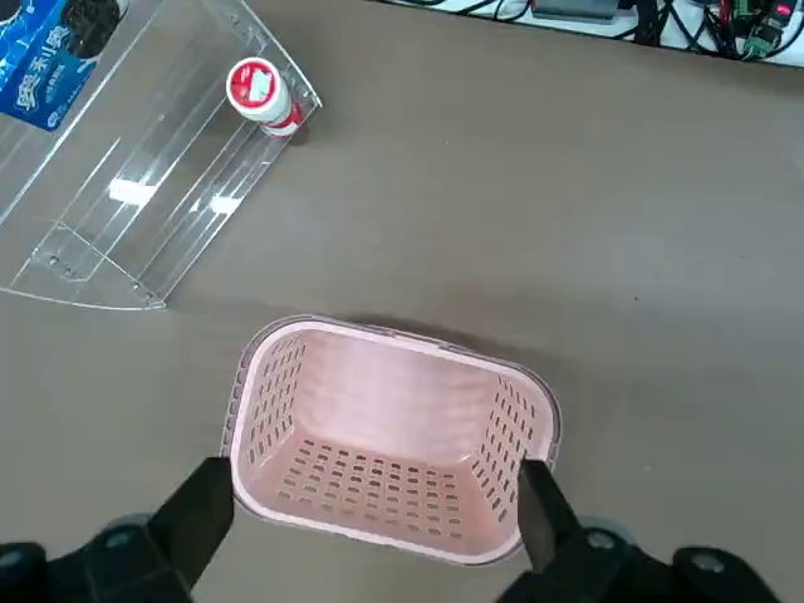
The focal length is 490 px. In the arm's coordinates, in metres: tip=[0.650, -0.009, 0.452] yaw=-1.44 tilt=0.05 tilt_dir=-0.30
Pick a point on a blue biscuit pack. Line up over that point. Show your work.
Blue biscuit pack: pixel (54, 40)
Spot straight below the gripper: (393, 340)
Error right in the picture ≈ -0.234 m
Error up in the picture ≈ 0.225 m
Picture right, in the arm's axes = (cos(yaw), sin(yaw)) = (cos(-1.44), sin(-1.44)) = (0.130, -0.991)
Picture up, in the arm's axes = (-sin(yaw), cos(yaw)) = (0.991, 0.130)
Move = error right * picture right + error up * picture up = -0.234 * (0.130, -0.991) + 0.225 * (0.991, 0.130) = (0.193, 0.261) m
New position = tip + move = (0.650, -0.009) + (0.193, 0.261) = (0.843, 0.252) m
Length of the move = sqrt(0.193^2 + 0.261^2) = 0.325 m
Lined up before moving (within 0.02 m)? 0.325 >= 0.02, so no
